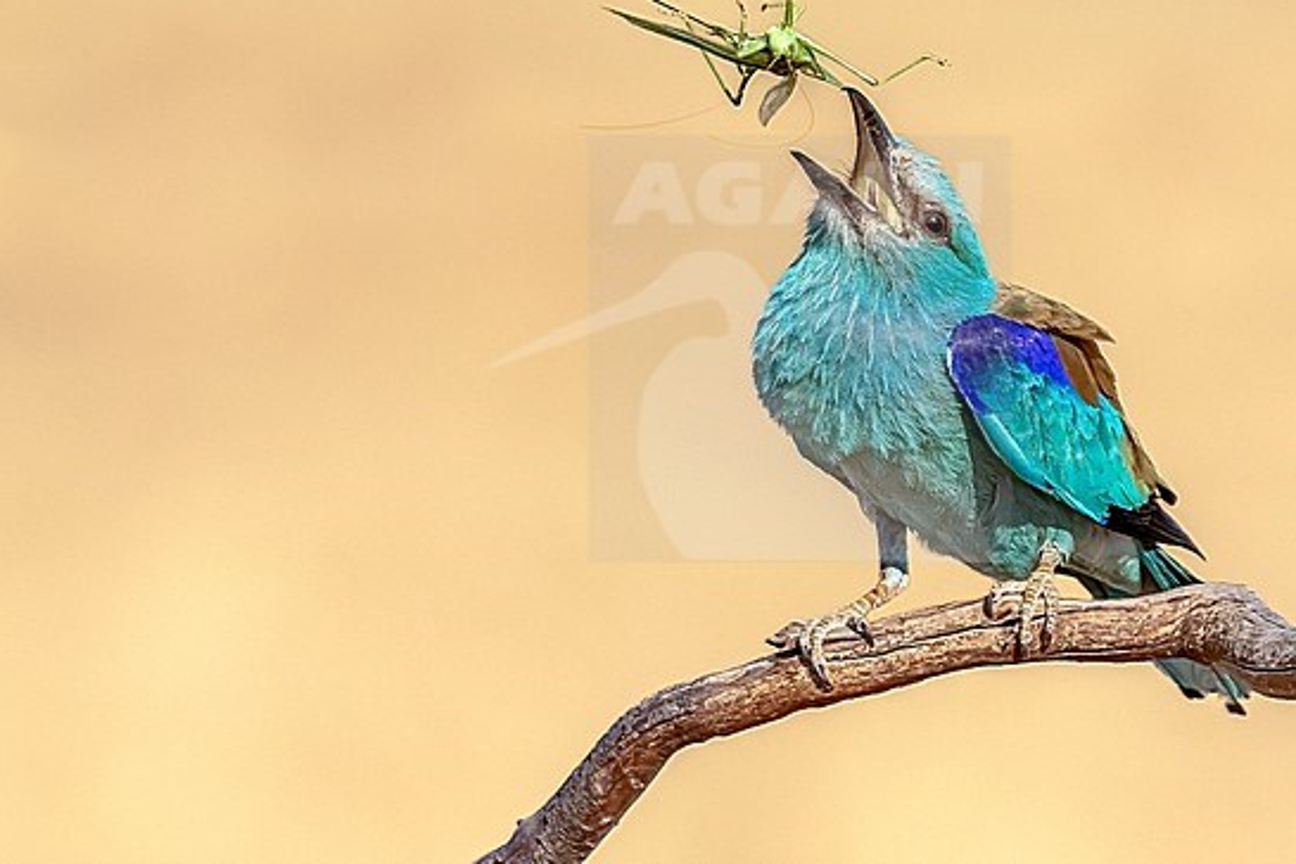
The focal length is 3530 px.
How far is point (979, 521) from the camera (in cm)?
135.5
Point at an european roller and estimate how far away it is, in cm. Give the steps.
Position in the image: (957, 404)
Edges: (796, 153), (1228, 708)
Apparent size = √((1228 − 796)² + (708 − 153)²) = 703 px
Real size ≈ 26.9 cm
Depth = focal length × real size / apparent size = 3530 × 26.9 / 703 = 135.1 cm
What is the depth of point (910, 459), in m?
1.32
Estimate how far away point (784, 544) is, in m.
1.41
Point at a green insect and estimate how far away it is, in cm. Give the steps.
Position in the image: (760, 48)
Edges: (608, 10), (945, 65)
Apparent size = √((945 − 608)² + (65 − 10)²) = 341 px
Real size ≈ 12.6 cm
Depth = focal length × real size / apparent size = 3530 × 12.6 / 341 = 130.4 cm
